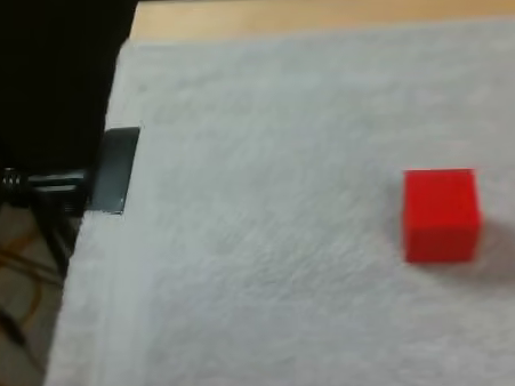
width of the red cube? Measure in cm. about 3.9 cm
